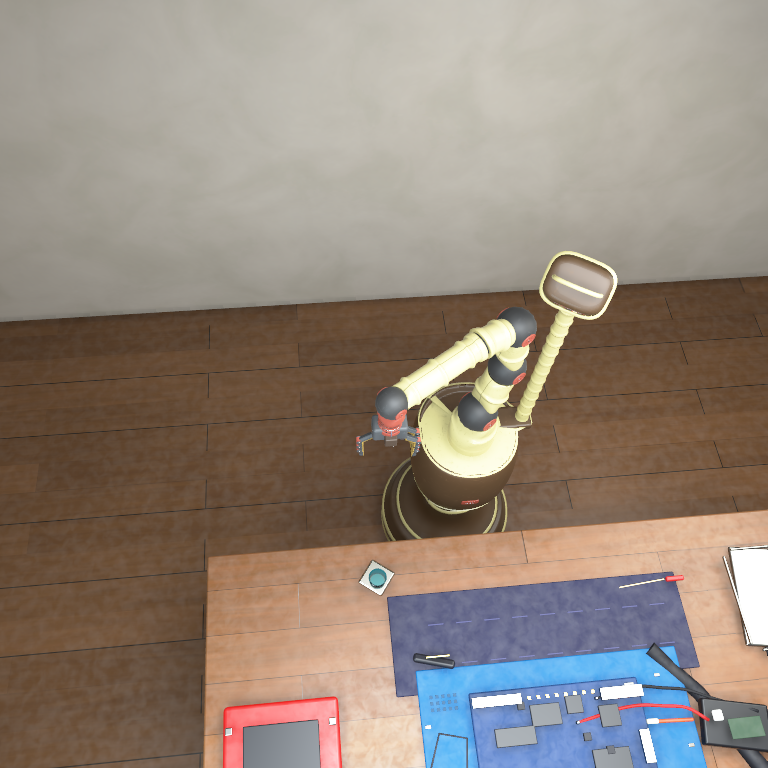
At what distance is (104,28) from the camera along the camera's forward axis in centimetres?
240.1

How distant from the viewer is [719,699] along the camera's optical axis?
2.227 meters

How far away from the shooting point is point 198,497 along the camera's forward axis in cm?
331.4

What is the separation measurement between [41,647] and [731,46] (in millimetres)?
3526

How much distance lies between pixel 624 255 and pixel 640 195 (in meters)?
0.440

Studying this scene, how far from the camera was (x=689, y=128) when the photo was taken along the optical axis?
9.933 feet

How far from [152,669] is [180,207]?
1.909 metres

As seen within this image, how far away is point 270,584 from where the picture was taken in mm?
2380

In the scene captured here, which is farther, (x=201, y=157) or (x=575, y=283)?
(x=201, y=157)

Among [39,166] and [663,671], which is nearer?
[663,671]

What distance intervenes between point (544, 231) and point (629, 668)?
6.654 ft

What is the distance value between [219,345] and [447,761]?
2.265 metres

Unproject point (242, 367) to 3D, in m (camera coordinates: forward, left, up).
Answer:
(3.646, 0.700, 0.082)

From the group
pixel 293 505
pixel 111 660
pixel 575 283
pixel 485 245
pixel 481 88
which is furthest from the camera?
pixel 485 245

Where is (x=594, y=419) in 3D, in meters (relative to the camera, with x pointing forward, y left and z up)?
(3.567, -1.018, -0.172)

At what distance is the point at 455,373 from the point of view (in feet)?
6.065

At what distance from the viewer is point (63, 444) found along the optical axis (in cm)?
341.8

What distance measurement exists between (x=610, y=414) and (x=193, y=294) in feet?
7.020

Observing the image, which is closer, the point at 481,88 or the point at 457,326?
the point at 481,88

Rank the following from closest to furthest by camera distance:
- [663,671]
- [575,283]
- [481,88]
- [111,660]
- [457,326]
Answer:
[575,283], [663,671], [481,88], [111,660], [457,326]

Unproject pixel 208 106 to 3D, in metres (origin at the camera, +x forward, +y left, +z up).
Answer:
(2.707, 0.644, 1.019)

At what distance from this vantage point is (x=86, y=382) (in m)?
3.579

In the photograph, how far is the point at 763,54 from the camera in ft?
8.988
